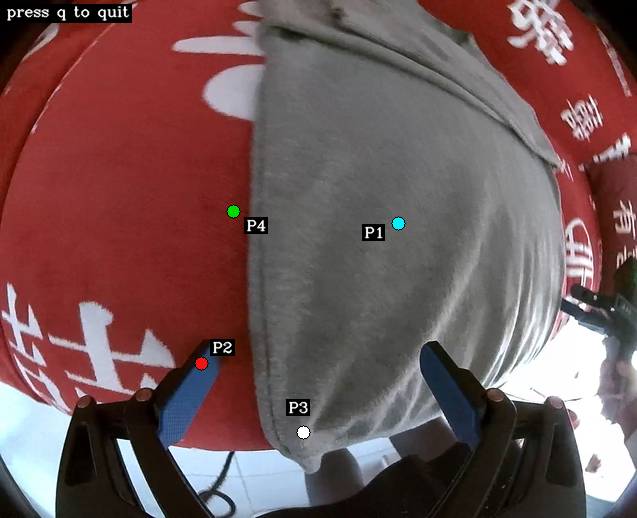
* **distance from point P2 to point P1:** 5 in.
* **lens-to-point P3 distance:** 4 in.
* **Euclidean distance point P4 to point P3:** 4 in.
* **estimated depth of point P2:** 3 in.
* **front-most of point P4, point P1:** Point P4.
